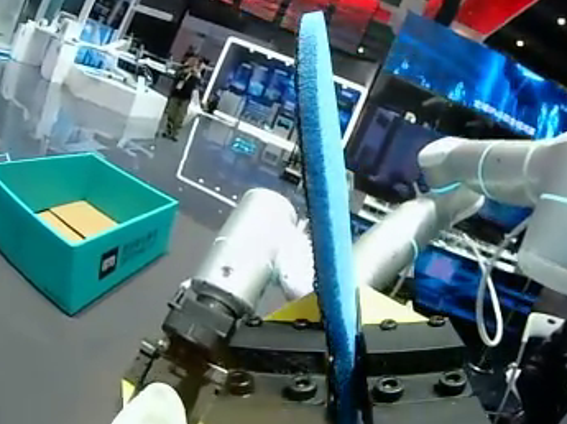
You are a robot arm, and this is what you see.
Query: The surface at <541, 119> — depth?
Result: Approximately 195.2 cm.
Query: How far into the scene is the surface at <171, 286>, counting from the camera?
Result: Maybe 72.9 cm.
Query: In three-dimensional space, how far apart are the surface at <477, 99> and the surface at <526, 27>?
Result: approx 445.5 cm
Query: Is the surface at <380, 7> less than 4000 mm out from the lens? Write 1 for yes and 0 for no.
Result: 0
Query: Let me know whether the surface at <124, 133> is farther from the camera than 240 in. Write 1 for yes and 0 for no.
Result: 0
